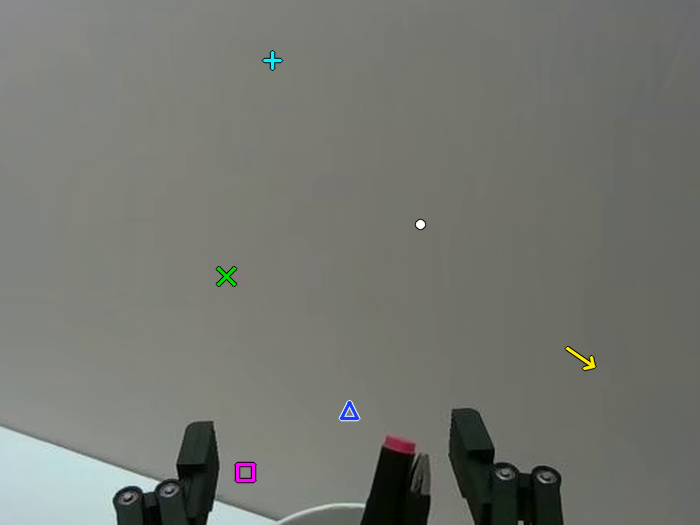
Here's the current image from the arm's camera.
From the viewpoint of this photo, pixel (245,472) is 41.4 centimeters away.
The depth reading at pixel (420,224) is 30.4 centimeters.
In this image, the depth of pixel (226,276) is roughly 37.3 centimeters.
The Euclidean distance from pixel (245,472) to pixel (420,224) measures 23.6 centimeters.
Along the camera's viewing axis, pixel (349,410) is 35.7 centimeters out.
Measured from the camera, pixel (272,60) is 31.6 centimeters away.
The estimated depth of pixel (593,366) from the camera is 28.3 centimeters.
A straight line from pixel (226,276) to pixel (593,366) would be 22.3 centimeters long.
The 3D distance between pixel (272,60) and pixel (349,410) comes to 21.4 centimeters.
